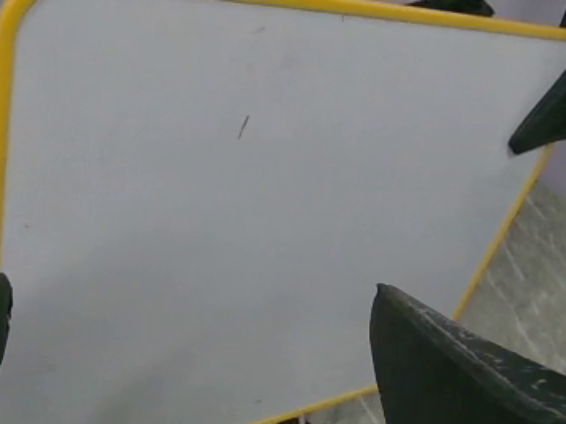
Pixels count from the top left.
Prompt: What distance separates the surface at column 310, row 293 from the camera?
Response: Approx. 366 millimetres

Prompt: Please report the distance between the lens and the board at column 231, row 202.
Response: Approx. 286 millimetres

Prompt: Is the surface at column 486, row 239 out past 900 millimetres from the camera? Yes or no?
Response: No

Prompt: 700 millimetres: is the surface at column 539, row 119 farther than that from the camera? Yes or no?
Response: No

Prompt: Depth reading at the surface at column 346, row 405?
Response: Approx. 540 millimetres

